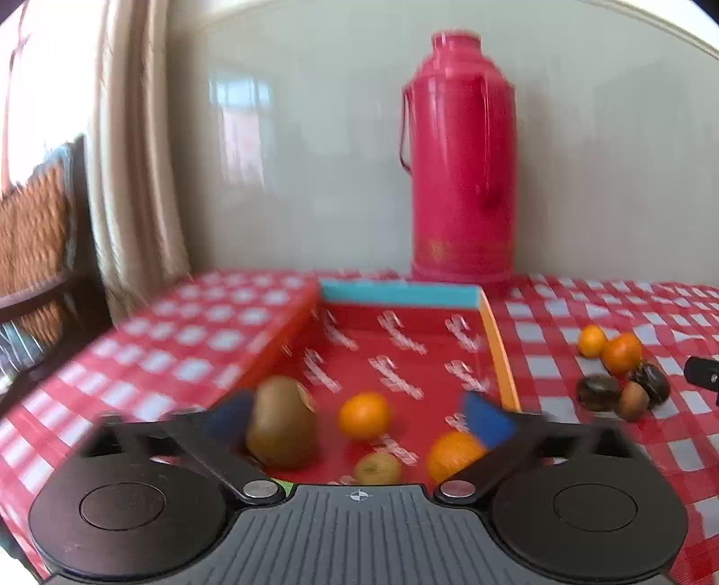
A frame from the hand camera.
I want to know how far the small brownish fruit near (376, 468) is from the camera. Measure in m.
0.170
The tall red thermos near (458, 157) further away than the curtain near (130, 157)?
No
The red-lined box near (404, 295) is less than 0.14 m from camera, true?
No
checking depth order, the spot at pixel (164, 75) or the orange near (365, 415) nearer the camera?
orange near (365, 415)
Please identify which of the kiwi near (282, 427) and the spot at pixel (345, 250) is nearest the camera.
kiwi near (282, 427)
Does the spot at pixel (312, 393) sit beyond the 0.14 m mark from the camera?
Yes
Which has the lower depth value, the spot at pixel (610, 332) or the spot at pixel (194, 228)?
spot at pixel (610, 332)
